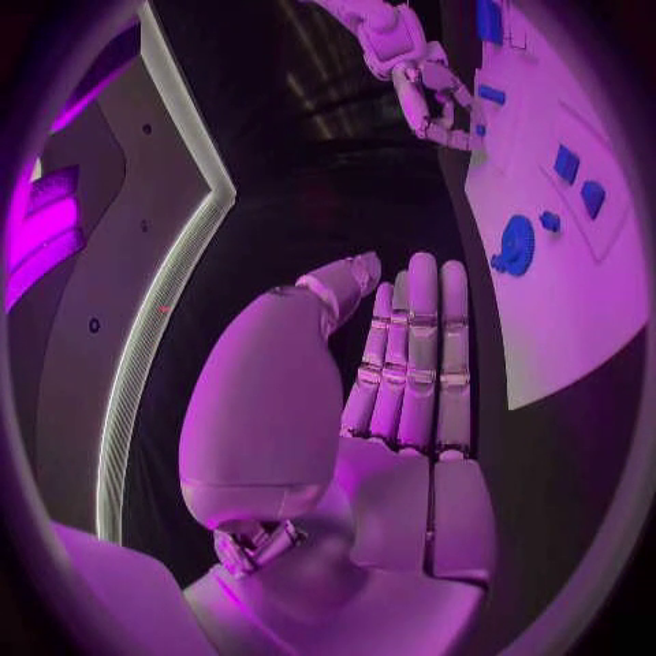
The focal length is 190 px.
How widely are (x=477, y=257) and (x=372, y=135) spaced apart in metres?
1.204

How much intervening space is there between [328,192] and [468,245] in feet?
3.256

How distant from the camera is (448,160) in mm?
401

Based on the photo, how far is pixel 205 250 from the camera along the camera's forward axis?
126.4 centimetres

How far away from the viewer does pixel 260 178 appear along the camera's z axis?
148.0 cm

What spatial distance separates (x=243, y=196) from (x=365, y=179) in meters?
1.154

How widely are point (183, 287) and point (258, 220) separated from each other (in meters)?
0.727

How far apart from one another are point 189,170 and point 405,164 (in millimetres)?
1670

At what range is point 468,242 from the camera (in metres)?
0.348

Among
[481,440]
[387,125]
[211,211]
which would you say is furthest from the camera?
[211,211]

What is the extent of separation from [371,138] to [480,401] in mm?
1414

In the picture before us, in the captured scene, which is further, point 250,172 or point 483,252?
point 250,172

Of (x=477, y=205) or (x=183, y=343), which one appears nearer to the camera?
(x=477, y=205)

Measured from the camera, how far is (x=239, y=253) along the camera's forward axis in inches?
43.44

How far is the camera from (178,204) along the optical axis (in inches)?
40.69

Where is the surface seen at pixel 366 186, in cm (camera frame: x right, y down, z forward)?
(22.2, -69.7, 100.4)

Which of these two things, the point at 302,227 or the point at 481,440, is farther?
the point at 302,227

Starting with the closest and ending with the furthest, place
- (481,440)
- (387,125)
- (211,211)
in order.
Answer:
(481,440)
(387,125)
(211,211)

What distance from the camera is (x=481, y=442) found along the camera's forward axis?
0.219 meters

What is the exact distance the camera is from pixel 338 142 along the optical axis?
1.124 m

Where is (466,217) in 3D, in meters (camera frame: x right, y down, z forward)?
(0.322, -0.208, 0.339)

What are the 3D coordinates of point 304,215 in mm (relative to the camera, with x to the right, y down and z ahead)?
(-168, -563, 1070)

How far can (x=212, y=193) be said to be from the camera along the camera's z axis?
127.2cm
